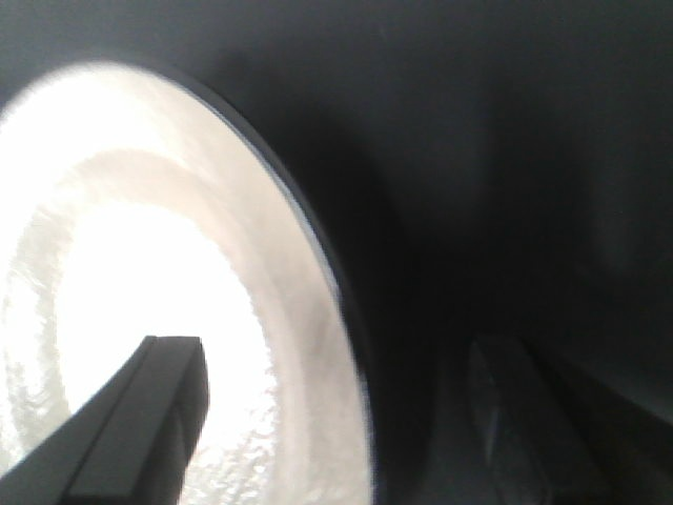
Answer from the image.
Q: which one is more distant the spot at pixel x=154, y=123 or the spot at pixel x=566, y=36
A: The spot at pixel x=154, y=123
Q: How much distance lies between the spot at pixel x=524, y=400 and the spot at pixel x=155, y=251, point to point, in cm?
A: 14.6 cm
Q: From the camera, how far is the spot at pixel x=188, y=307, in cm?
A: 18.4 cm
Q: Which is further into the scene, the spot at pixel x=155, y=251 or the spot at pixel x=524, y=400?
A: The spot at pixel x=155, y=251
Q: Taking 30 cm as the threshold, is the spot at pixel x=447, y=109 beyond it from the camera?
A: No
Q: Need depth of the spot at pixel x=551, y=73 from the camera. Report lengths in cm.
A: 13.0 cm
